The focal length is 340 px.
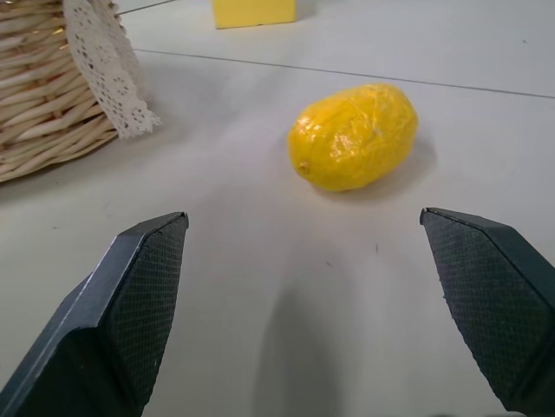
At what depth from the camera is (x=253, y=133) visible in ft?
0.730

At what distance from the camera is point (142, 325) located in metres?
0.067

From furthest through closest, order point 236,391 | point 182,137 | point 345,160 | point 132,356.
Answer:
point 182,137, point 345,160, point 236,391, point 132,356

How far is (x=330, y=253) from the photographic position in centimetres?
14.7

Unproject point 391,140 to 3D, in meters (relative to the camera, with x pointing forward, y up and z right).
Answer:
(0.156, 0.031, 0.054)

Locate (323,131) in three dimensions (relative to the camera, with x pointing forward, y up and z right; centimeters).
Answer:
(15.6, 3.5, 2.3)

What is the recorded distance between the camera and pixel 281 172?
19.0cm

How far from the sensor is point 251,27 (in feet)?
1.304

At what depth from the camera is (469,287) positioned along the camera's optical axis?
0.079 m

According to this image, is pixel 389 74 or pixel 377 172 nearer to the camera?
pixel 377 172

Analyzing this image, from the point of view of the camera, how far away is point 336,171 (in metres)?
0.157

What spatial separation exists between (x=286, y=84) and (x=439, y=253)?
0.695ft

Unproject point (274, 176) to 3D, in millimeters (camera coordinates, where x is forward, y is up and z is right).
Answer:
(188, 17, 1)

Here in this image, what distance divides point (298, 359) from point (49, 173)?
191 millimetres

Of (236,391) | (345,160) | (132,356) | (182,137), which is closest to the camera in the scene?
(132,356)

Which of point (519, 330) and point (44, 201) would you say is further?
point (44, 201)

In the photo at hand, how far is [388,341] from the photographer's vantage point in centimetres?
11.6

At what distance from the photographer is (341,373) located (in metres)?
0.110

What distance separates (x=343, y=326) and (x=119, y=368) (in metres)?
0.083

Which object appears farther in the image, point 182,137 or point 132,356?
point 182,137

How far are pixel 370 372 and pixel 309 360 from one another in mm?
20

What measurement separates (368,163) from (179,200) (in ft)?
0.317
